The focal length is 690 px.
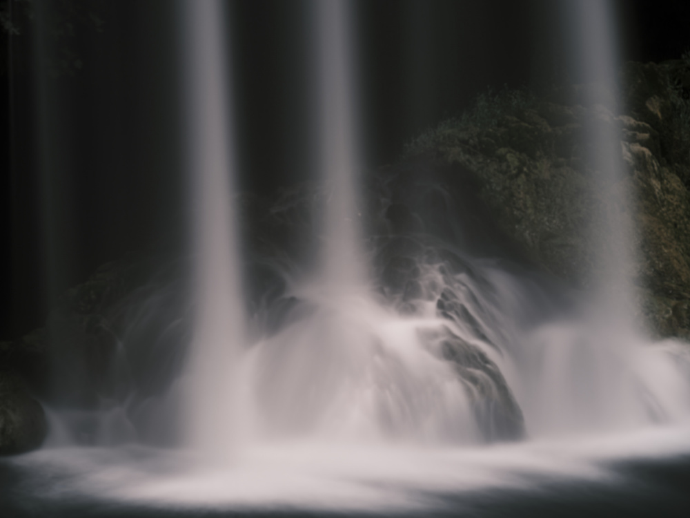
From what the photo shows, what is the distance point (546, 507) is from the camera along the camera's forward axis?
4219mm

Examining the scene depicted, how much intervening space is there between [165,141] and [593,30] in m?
6.70

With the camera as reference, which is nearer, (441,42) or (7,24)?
(7,24)

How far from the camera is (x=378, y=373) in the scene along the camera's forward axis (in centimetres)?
612

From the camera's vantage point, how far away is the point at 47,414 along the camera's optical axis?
254 inches

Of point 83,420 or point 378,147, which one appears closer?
point 83,420

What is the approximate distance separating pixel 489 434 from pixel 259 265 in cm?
347

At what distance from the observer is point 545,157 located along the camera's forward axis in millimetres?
8883

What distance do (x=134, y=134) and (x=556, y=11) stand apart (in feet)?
23.0

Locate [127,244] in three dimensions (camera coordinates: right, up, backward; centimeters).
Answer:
(-292, 20, -934)

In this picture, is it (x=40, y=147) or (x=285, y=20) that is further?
(x=285, y=20)

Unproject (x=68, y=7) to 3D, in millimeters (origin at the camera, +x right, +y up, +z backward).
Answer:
(-3299, 2995, -8281)

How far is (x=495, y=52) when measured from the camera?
12727mm

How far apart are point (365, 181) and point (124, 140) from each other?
11.6 feet

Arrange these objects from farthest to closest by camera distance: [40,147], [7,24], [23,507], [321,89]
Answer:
[321,89], [40,147], [7,24], [23,507]

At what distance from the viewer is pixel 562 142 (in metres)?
8.95

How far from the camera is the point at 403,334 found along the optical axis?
663 cm

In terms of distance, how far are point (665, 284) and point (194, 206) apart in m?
6.15

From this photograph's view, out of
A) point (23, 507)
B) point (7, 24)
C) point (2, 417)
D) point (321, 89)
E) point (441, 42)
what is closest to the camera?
point (23, 507)

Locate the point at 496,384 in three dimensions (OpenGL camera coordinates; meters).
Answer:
(1.31, -1.08, -5.98)

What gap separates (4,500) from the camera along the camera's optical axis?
4488mm

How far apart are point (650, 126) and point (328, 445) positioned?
21.0 feet

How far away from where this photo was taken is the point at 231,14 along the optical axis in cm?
1170
